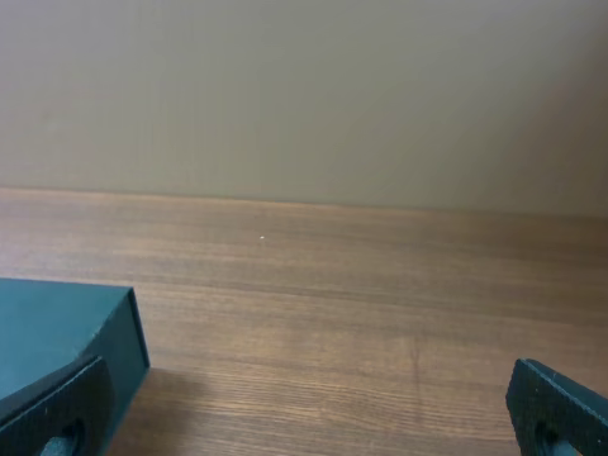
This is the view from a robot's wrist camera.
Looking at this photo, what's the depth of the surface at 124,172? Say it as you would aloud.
Sixty-five centimetres.
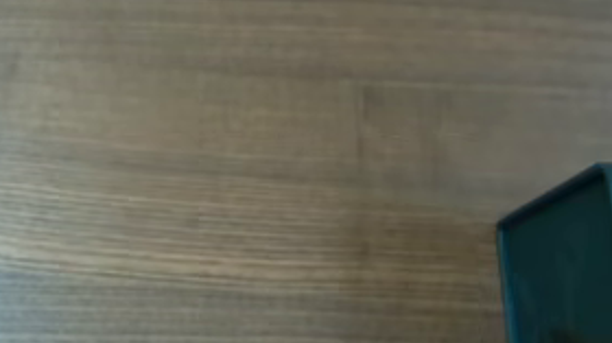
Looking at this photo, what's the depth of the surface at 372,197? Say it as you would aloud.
Thirty-three centimetres.
